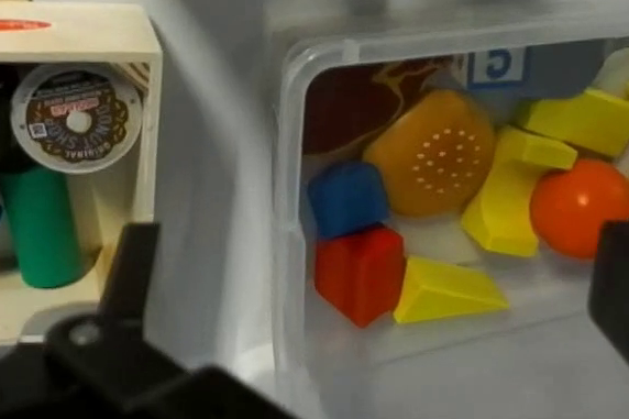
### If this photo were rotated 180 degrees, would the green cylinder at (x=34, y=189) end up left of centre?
no

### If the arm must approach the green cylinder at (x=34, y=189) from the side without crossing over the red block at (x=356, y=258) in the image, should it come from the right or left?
left

